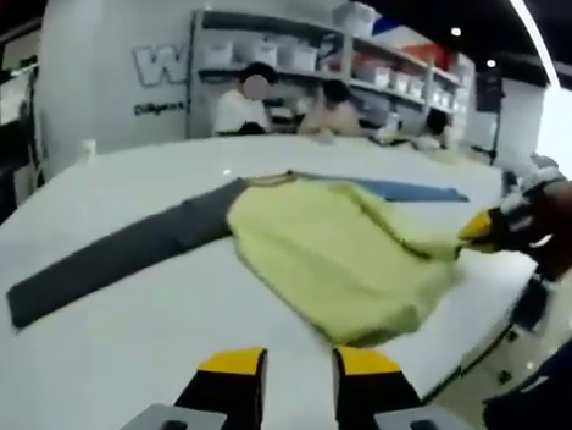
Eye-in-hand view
(1) how far away is the broad white round table at x=115, y=345 from the pale yellow knit garment at x=328, y=253
Give it in meters. Digits only.
Solution: 0.24
(2) how far away is the table stand shelves at x=322, y=45 from the dark grey strip at x=115, y=262
Give it in meters. Digits only.
Solution: 3.43
(3) how far away is the spot at pixel x=412, y=237 from the spot at pixel x=357, y=97
Give it in meters. Digits only.
Solution: 3.42
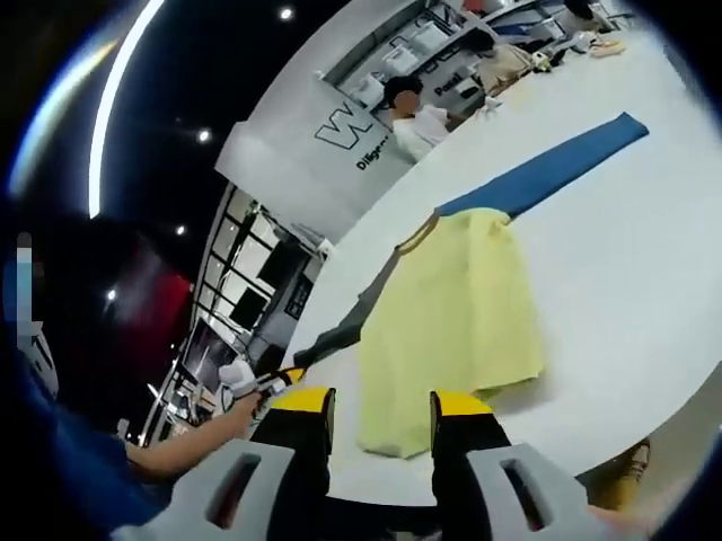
(4) how far away is the spot at pixel x=430, y=157 from the blue sleeve at x=542, y=169
Give it in meters. Digits only.
Solution: 0.78
(5) how far away is the spot at pixel x=447, y=102 from the spot at pixel x=344, y=166
Give it in meters. Digits only.
Solution: 1.45
(6) how far away is the grey sleeve at x=350, y=321 from the spot at pixel x=379, y=169
Give it in meters. Digits only.
Solution: 2.54
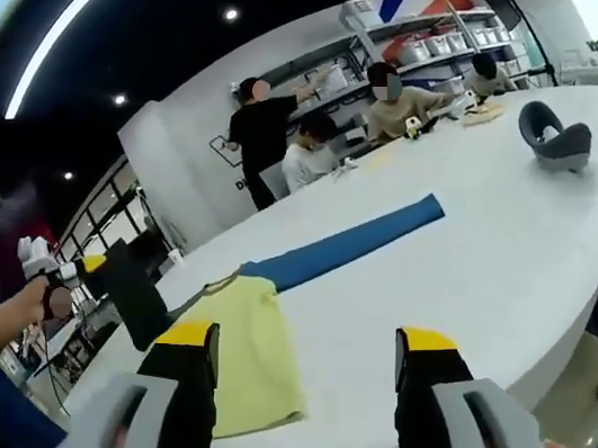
(7) how far away is the spot at pixel x=260, y=367 from the spot at pixel x=433, y=324
Give it in meters. Digits only.
Solution: 0.20
(8) how far away is the spot at pixel x=247, y=390 from the spot at pixel x=284, y=373
Give it in meters. Digits only.
Solution: 0.05
(9) how far away is the spot at pixel x=244, y=311 from the spot at pixel x=249, y=384
Give it in meters. Digits only.
Solution: 0.15
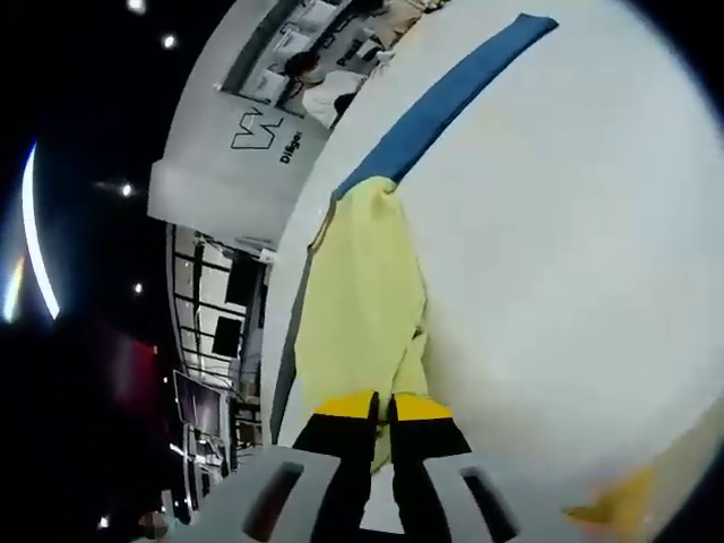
(10) how far away is the blue strip at x=436, y=96 from the spot at pixel x=263, y=396
Give it in meters. Digits only.
Solution: 0.90
(11) how far away is the spot at pixel x=318, y=146 from the spot at pixel x=218, y=257
Give it in meters. Digits only.
Solution: 2.46
(12) how far away is the spot at pixel x=233, y=356 from the spot at pixel x=513, y=261
Give it in meters. Digits only.
Solution: 3.19
